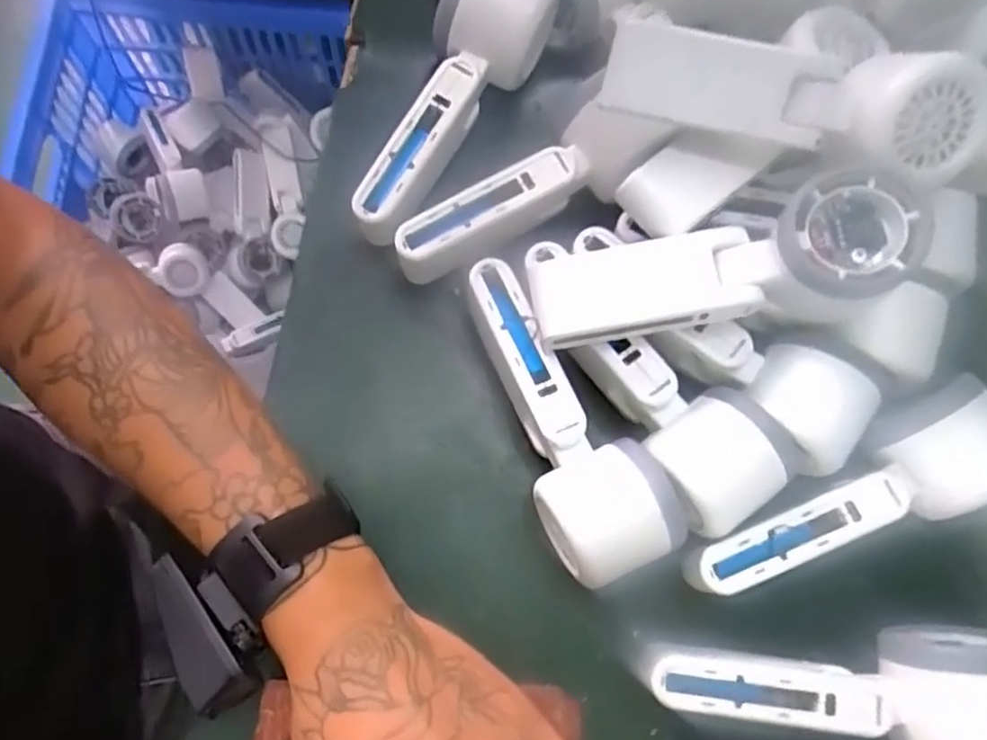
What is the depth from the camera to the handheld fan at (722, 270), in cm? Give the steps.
Opposite edges: (543, 342), (932, 216)
Actual span across the line of sight ≈ 19.6 cm
Apparent span = √((932 − 543)² + (342 − 216)²) = 409 px
Focal length ≈ 700 px
Distance from the camera = focal length × actual span / apparent span = 700 × 19.6 / 409 = 33.5 cm
